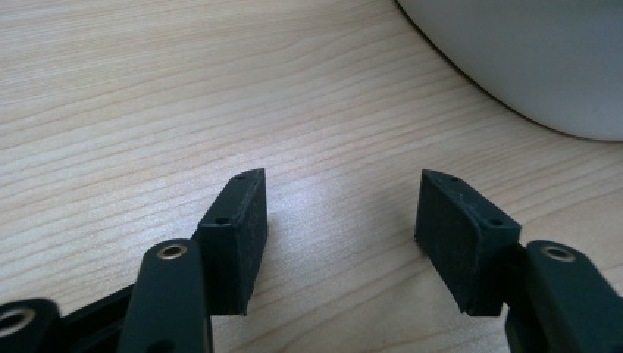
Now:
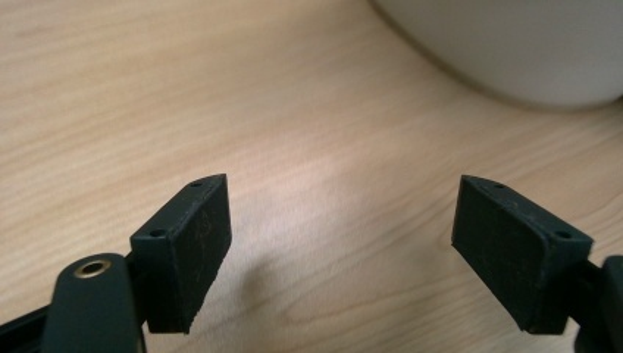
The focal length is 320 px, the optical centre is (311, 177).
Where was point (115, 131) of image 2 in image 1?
[94, 121]
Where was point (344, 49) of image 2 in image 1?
[360, 49]
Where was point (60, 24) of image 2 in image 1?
out of view
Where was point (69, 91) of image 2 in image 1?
[45, 69]
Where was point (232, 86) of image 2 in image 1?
[232, 79]
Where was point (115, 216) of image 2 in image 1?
[84, 224]
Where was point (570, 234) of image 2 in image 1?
on the gripper
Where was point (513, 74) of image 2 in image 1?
[550, 96]
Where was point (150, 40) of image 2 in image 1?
[143, 18]
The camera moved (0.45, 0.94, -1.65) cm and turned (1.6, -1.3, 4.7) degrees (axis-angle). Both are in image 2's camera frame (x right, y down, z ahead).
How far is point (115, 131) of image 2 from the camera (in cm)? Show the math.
Same point in image 1: (94, 121)
Lens distortion: small
Without the rotation = (94, 121) rotated by (-1.6, 1.3, -4.7) degrees = (102, 148)
Parallax in y = 148 - 131 = 17 px
Pixels from centre = 148 - 177 = -29 px
Depth = (focal length × move down - pixels from centre × move ahead) / parallax = (320 × 0.94 - (-29) × (-1.65)) / 17 = (300.8 - 47.85) / 17 = 252.95 / 17 = 14.9 cm
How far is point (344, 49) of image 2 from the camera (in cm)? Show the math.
Same point in image 1: (360, 49)
Lens distortion: small
Without the rotation = (360, 49) rotated by (-1.6, 1.3, -4.7) degrees = (357, 55)
Parallax in x = 357 - 344 = 13 px
Pixels from centre = 357 - 311 = 46 px
Depth = (focal length × move right - pixels from centre × move ahead) / parallax = (320 × 0.45 - 46 × (-1.65)) / 13 = (144 - (-75.9)) / 13 = 219.9 / 13 = 16.9 cm
